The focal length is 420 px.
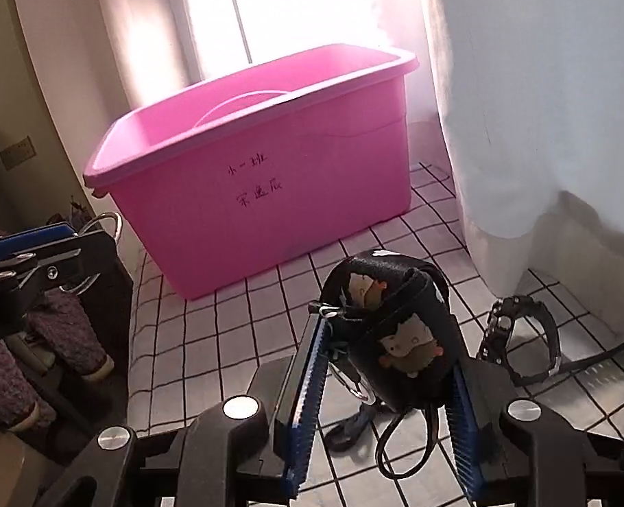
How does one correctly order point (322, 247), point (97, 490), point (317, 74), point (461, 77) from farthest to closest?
point (317, 74), point (322, 247), point (461, 77), point (97, 490)

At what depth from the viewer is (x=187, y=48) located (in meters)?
0.72

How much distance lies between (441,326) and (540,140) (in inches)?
9.76

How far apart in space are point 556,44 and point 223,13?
593 mm

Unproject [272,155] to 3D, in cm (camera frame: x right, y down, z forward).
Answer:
(-3.9, -9.2, 39.5)

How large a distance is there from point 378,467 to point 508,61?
292 mm

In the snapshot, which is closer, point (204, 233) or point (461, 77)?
point (461, 77)

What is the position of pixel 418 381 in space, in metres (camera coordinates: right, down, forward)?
(0.025, 0.031, 0.096)

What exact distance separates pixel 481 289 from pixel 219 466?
1.146ft

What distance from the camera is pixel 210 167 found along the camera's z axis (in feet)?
1.26

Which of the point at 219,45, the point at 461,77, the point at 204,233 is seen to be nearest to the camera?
the point at 461,77

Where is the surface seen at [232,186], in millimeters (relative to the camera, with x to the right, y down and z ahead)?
(-78, -64, 402)

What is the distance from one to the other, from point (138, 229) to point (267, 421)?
36.9cm

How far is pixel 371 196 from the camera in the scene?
0.46 metres

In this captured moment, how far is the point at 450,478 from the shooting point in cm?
24.5

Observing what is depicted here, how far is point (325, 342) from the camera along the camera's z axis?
4.30 inches

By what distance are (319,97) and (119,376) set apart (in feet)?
3.73

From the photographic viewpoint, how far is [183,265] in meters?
0.44

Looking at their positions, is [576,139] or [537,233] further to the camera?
[537,233]

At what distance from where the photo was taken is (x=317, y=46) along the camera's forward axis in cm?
56.0

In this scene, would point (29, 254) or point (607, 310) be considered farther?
point (607, 310)

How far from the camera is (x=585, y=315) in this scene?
0.31 m

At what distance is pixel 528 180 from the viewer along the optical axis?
288mm
